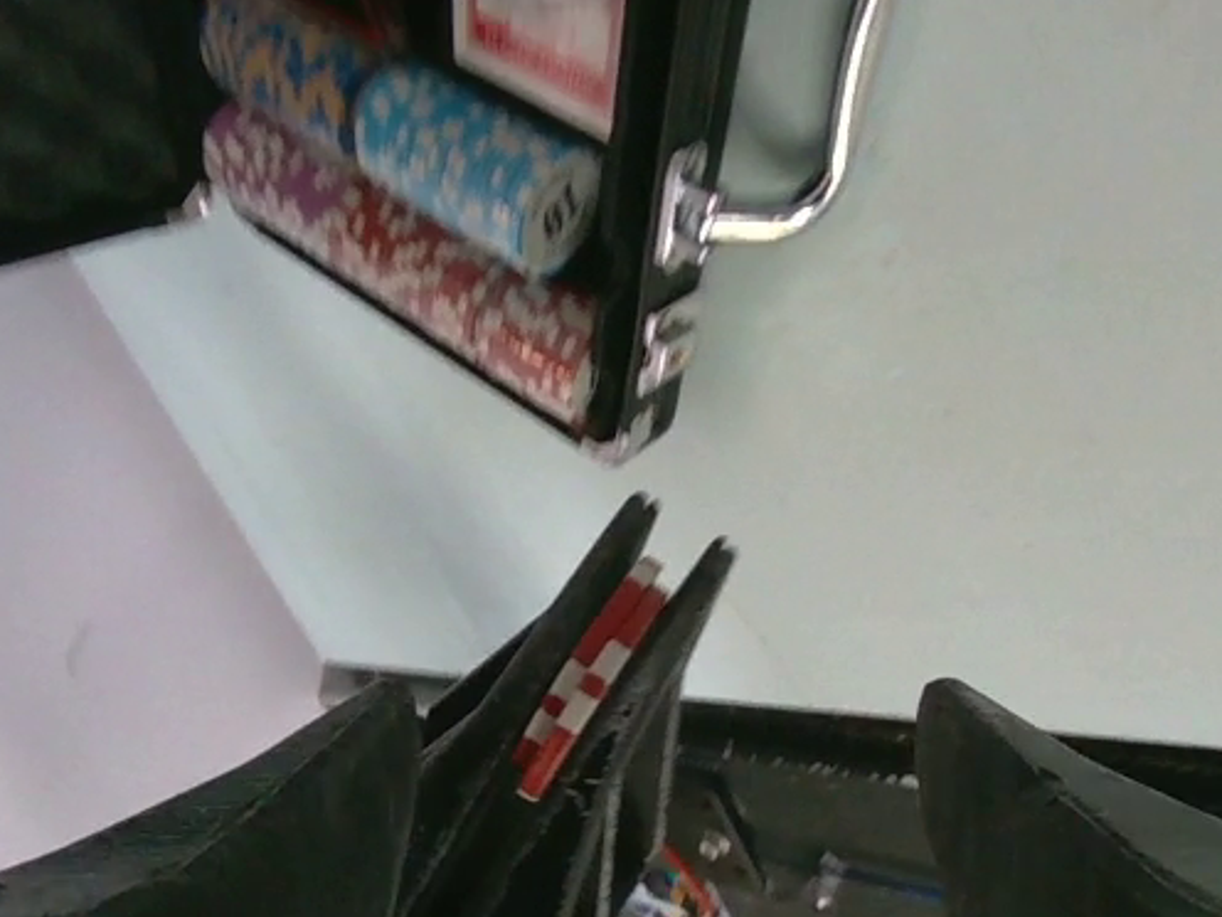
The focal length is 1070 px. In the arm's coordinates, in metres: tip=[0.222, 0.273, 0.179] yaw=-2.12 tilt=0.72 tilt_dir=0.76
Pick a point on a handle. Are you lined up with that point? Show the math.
Handle: pixel (700, 225)
Spot straight below the gripper: (1133, 288)
Error right in the image ~ -0.101 m
Error up in the image ~ 0.000 m
Image right, in the arm's axes = (cos(yaw), sin(yaw)) = (cos(-2.12), sin(-2.12)) = (-0.522, -0.853)
Image up, in the arm's axes = (-sin(yaw), cos(yaw)) = (0.853, -0.522)
Move = error right * image right + error up * image up = -0.101 * (-0.522, -0.853) + 0.000 * (0.853, -0.522) = (0.053, 0.086) m
Goal = tip + move = (0.222, 0.273) + (0.053, 0.086) = (0.275, 0.359) m
Distance to move = sqrt(0.053**2 + 0.086**2) = 0.101 m
Lined up (within 0.02 m)? 0.101 >= 0.02, so no
